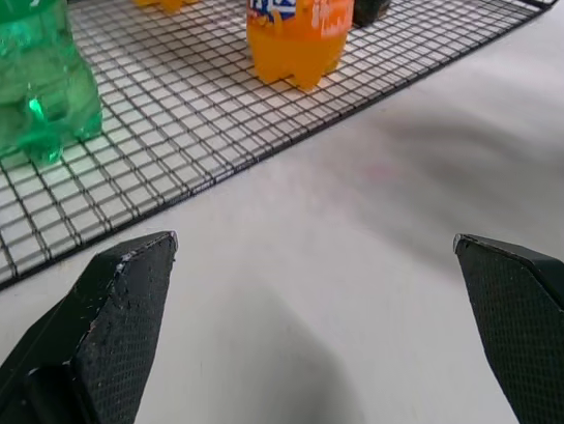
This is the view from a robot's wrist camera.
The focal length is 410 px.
Depth to the surface at (60, 251), please. Roughly is fine. Don't use digits.
Answer:
One hundred sixty-three millimetres
Could you work out the distance between the surface at (492, 7) and the surface at (12, 79)? Roughly is fine. Don't use digits.
Answer:
Three hundred sixty-three millimetres
How far back from the lens is the surface at (263, 11)? Roughly is fine. Don't use digits.
Answer:
Two hundred eighteen millimetres
As seen in the photo, which lies farther from the camera: the surface at (492, 7) or the surface at (12, 79)?
Answer:
The surface at (492, 7)
